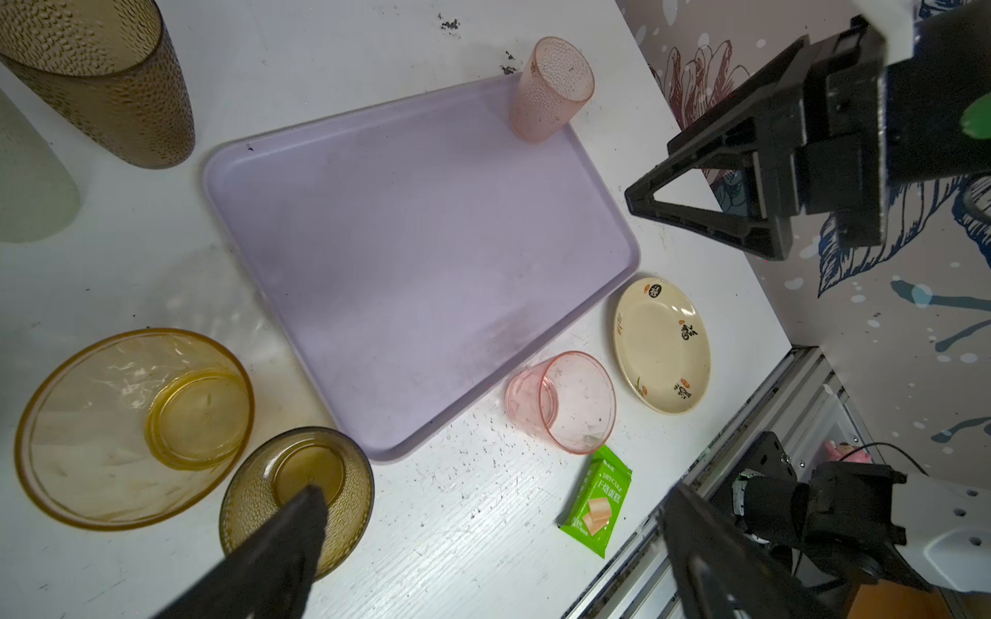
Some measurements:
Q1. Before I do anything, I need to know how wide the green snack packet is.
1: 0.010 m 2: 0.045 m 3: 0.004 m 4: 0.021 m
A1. 2: 0.045 m

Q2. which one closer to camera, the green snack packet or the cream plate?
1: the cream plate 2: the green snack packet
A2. 2: the green snack packet

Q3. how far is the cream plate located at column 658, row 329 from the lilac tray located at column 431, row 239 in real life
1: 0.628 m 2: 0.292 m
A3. 2: 0.292 m

